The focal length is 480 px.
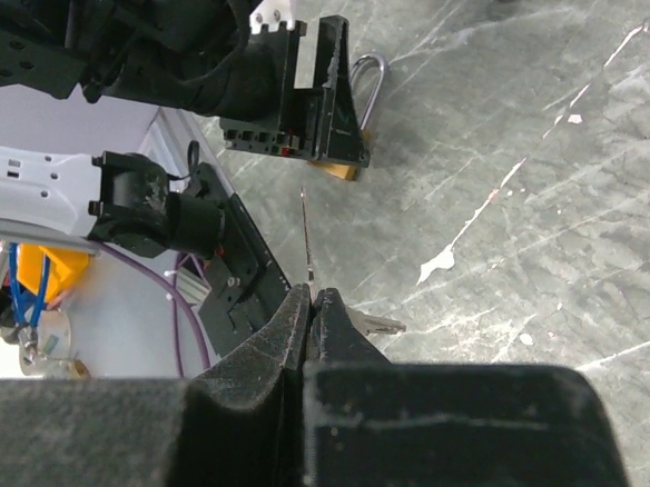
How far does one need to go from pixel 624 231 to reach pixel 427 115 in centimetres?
17.3

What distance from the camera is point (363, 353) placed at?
0.089 meters

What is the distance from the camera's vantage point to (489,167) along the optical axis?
0.336 m

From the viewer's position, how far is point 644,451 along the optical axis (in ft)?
0.802

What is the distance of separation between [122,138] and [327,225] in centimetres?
46.6

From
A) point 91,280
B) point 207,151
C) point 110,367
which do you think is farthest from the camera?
point 91,280

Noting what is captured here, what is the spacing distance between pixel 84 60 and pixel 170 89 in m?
0.053

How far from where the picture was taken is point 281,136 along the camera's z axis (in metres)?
0.341

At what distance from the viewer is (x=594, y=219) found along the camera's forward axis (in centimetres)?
28.1

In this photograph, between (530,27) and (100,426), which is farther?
(530,27)

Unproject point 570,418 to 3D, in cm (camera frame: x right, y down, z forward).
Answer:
(1.6, 1.2, 3.1)

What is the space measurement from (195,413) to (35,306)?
91.0 centimetres

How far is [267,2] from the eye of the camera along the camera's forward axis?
1.104 feet

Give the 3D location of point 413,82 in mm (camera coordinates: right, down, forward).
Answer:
(74, -134, 399)

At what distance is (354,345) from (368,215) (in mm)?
317

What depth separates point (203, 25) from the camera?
9.77 inches

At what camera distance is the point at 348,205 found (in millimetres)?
427

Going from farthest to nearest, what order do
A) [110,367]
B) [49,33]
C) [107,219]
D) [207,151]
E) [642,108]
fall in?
1. [110,367]
2. [207,151]
3. [107,219]
4. [642,108]
5. [49,33]

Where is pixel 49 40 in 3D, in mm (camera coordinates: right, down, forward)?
(-136, -100, 238)

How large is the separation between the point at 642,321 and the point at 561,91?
0.499ft

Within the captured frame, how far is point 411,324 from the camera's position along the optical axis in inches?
14.14

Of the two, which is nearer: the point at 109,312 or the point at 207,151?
the point at 207,151

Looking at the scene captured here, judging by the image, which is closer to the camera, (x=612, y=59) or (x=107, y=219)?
(x=612, y=59)
